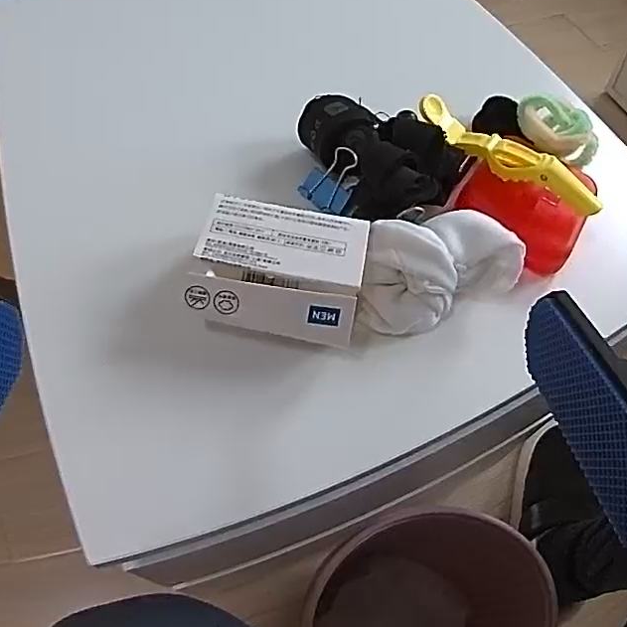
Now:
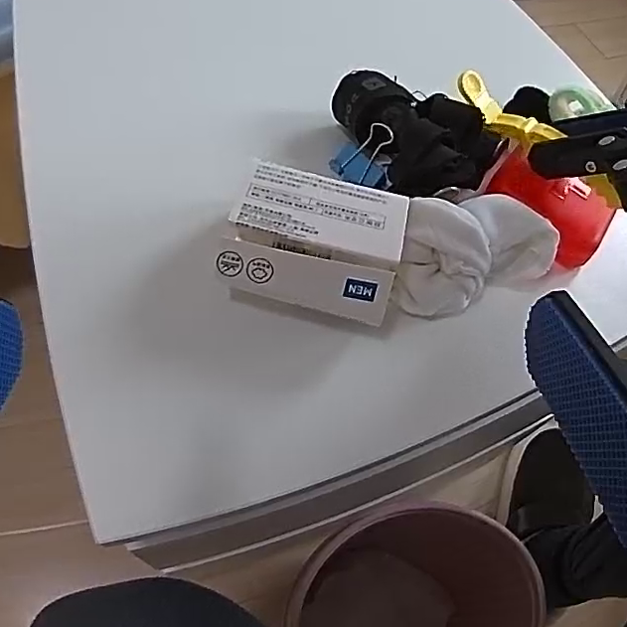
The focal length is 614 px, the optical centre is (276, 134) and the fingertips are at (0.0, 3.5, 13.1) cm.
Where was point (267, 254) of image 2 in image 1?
[232, 287]
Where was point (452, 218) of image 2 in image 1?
[415, 239]
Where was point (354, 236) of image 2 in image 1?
[315, 265]
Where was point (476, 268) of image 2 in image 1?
[442, 286]
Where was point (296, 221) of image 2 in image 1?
[258, 252]
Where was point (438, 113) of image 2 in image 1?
[400, 135]
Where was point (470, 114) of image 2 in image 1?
[433, 134]
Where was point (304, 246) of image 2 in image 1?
[268, 276]
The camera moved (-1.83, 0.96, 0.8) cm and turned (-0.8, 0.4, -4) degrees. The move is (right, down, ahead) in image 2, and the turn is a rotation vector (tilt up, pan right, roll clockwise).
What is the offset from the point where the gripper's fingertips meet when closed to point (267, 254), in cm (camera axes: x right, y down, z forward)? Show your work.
In image 1: (232, 287)
Lens distortion: small
Corrected for the turn = (232, 287) rotated by (0.8, -0.4, 4) degrees = (218, 274)
Shift in x = 218 - 267 = -49 px
Pixels from centre = 218 - 276 = -58 px
Depth = (focal length * move right - pixels from centre * move ahead) / shift = (614 * (-1.83) - (-58) * 0.8) / (-49) = (-1123.62 - (-46.4)) / (-49) = -1077.22 / (-49) = 22.0 cm
Right of the camera = (x - centre x) * depth / focal length = (267 - 276) * 22.0 / 614 = -0.3 cm
Down from the camera = (y - centre y) * depth / focal length = (254 - 134) * 22.0 / 614 = 4.3 cm
From the fingertips = (right, down, depth) - fingertips = (-0.3, 4.3, 22.0) - (0.0, 3.5, 13.1) = (-0.3, 0.8, 8.9) cm
Between the fingers? no
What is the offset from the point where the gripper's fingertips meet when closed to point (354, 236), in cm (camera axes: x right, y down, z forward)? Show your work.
In image 1: (315, 265)
Lens distortion: small
Corrected for the turn = (315, 265) rotated by (0.8, -0.4, 4) degrees = (302, 258)
Shift in x = 302 - 354 = -52 px
Pixels from centre = 302 - 276 = 26 px
Depth = (focal length * move right - pixels from centre * move ahead) / shift = (614 * (-1.83) - 26 * 0.8) / (-52) = (-1123.62 - 20.8) / (-52) = -1144.42 / (-52) = 22.0 cm
Right of the camera = (x - centre x) * depth / focal length = (354 - 276) * 22.0 / 614 = 2.8 cm
Down from the camera = (y - centre y) * depth / focal length = (236 - 134) * 22.0 / 614 = 3.7 cm
From the fingertips = (right, down, depth) - fingertips = (2.8, 3.7, 22.0) - (0.0, 3.5, 13.1) = (2.8, 0.2, 8.9) cm
Between the fingers? no
